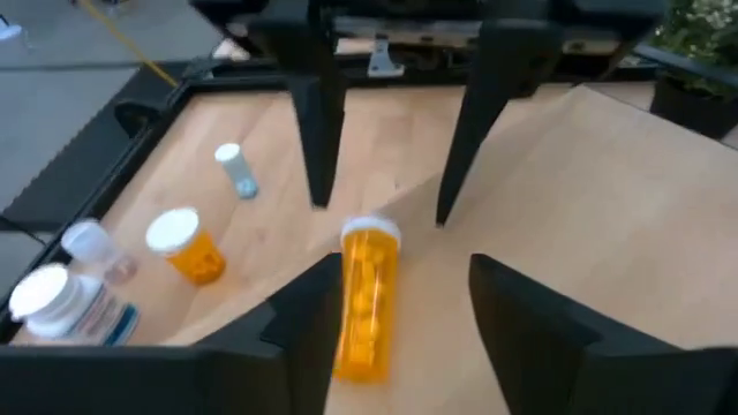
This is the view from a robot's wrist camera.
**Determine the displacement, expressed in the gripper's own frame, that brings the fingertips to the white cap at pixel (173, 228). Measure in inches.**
7.0 in left; 2.6 in down; 7.5 in forward.

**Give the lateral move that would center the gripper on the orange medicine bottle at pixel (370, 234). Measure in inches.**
0.4 in left.

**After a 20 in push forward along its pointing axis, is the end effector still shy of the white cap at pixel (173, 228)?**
No.

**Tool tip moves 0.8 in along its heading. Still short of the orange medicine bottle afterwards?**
Yes.

